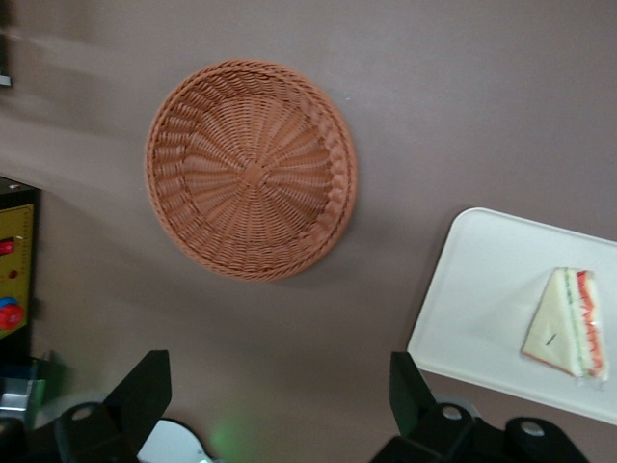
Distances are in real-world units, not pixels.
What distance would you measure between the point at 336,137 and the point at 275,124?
99 mm

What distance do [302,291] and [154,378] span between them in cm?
45.7

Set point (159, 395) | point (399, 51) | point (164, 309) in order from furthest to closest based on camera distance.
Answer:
1. point (164, 309)
2. point (399, 51)
3. point (159, 395)

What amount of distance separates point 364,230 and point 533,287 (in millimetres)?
256

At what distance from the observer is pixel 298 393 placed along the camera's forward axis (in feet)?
2.09

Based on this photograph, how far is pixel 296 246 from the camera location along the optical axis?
0.54m

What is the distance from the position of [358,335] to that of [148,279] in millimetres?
357

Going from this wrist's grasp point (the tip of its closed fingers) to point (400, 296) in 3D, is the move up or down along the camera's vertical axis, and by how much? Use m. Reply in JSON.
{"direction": "down", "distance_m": 0.039}

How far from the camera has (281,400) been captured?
645 millimetres

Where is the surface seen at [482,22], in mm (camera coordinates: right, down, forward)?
(213, -266, 463)

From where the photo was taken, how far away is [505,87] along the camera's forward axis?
47.7cm

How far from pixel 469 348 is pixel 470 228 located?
0.19 meters

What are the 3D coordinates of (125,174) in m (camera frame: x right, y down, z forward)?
(-0.289, -0.097, 0.581)

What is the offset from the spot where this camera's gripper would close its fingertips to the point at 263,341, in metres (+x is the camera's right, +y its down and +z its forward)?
(-0.067, 0.123, 0.457)

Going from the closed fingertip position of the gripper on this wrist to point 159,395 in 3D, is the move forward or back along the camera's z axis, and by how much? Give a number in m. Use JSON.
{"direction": "back", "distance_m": 0.024}

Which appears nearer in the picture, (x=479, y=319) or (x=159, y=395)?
(x=159, y=395)

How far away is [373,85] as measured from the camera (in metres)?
0.50

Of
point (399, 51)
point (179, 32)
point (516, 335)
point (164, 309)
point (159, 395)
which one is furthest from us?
point (164, 309)

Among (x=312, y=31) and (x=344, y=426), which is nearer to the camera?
(x=312, y=31)

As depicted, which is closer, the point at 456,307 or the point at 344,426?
the point at 456,307

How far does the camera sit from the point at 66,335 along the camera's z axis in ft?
2.21

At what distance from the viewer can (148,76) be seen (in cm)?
53.8

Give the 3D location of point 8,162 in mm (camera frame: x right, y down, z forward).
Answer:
(-492, -120, 604)

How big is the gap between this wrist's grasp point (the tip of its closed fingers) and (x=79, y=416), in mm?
80

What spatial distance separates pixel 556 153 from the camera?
0.49 m

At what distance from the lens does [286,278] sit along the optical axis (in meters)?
0.58

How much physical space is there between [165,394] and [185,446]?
2.054ft
